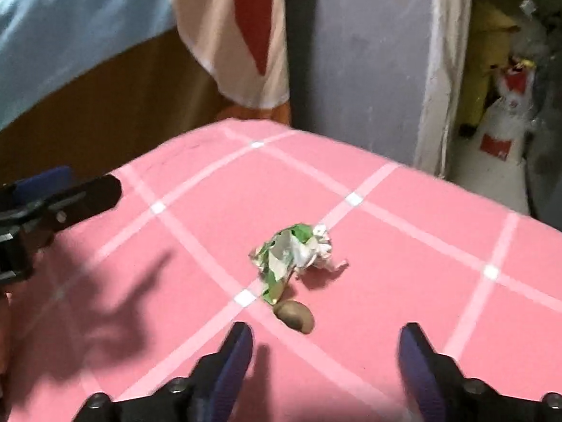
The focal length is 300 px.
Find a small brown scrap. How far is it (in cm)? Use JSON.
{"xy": [294, 316], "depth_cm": 14.2}
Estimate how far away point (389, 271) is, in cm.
16.6
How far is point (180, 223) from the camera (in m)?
0.188
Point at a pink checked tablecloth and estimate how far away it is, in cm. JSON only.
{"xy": [421, 266], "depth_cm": 16.8}
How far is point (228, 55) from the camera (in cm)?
31.3
